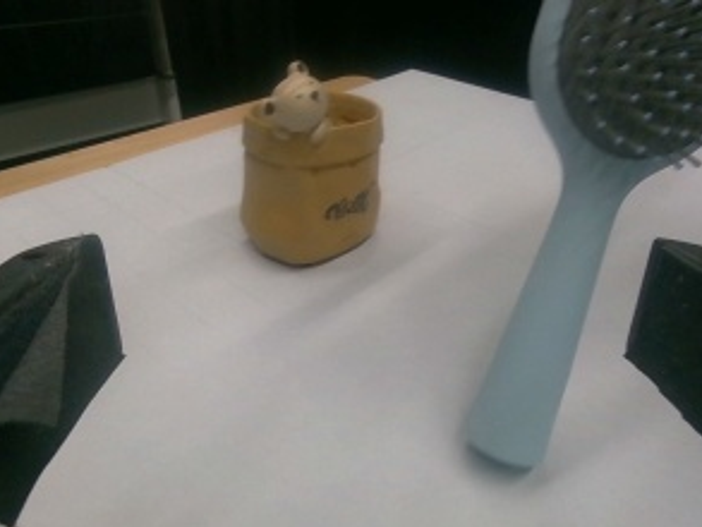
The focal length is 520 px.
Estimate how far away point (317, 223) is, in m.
0.280
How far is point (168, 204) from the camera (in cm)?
35.9
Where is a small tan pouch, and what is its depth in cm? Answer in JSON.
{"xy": [310, 180], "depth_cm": 26.7}
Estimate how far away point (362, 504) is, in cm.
18.1
